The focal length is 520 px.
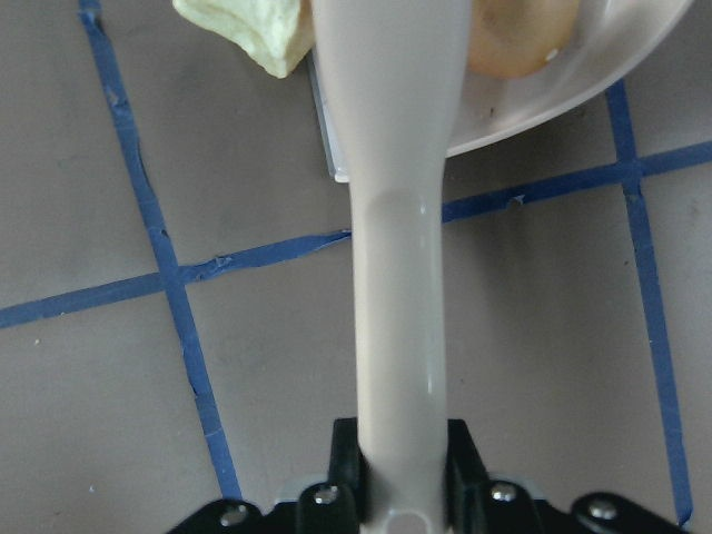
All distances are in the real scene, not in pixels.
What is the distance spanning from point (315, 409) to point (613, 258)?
17.6 centimetres

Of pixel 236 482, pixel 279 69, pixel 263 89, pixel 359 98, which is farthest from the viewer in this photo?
pixel 236 482

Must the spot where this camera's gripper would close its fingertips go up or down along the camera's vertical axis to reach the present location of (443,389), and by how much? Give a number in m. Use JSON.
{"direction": "up", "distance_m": 0.027}

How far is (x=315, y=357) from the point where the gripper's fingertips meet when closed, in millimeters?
119

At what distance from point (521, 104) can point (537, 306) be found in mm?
104

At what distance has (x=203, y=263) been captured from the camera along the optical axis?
0.27 metres

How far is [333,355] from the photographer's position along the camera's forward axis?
0.27m

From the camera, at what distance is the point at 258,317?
0.27m

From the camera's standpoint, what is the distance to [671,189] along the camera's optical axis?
0.27m

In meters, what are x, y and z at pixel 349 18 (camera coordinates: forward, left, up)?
(0.117, 0.002, 0.057)

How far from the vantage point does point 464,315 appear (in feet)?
0.89

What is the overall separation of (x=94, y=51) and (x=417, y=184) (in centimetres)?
21.5

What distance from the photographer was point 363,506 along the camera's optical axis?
12.9 cm

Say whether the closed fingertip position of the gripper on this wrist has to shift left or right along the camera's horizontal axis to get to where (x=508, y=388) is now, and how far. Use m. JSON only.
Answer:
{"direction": "right", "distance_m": 0.068}

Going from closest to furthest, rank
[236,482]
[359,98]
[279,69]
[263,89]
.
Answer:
[359,98] < [279,69] < [263,89] < [236,482]

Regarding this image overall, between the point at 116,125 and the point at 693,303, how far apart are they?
1.027 ft

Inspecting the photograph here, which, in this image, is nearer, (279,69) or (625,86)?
(279,69)

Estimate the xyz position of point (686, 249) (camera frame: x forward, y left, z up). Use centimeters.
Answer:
(27.0, -17.2, 1.0)

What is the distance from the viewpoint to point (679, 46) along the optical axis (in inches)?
10.19

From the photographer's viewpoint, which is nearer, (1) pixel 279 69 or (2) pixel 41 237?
(1) pixel 279 69

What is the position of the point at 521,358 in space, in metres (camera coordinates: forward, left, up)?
(0.275, -0.086, -0.048)

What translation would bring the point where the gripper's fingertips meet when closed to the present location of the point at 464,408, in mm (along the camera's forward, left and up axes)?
(117, -44, -18)

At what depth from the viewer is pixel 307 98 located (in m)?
0.26

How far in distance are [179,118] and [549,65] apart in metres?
0.19

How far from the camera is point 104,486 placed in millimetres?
279

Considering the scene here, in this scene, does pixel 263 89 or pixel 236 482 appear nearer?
pixel 263 89
